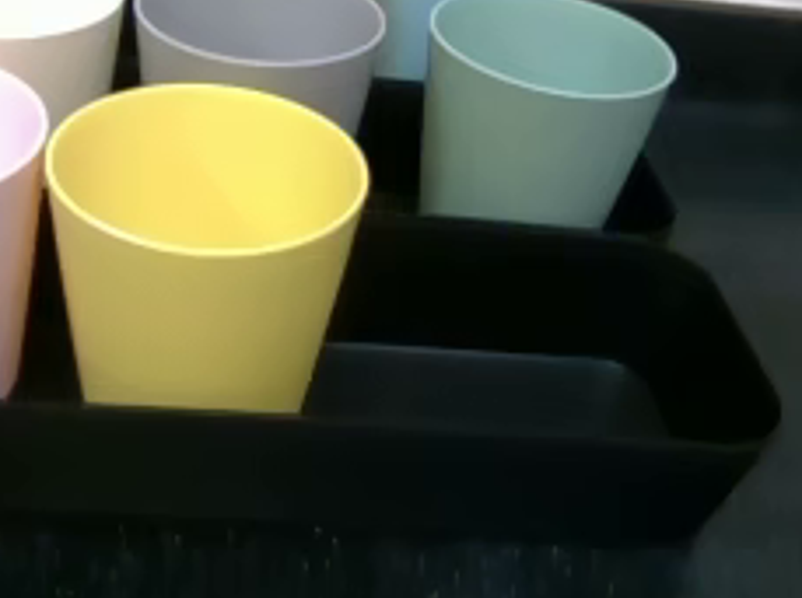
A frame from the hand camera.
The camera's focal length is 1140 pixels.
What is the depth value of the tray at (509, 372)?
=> 36.3 cm
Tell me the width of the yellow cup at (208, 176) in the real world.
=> 6.8 cm
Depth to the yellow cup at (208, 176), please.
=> 31.7 cm
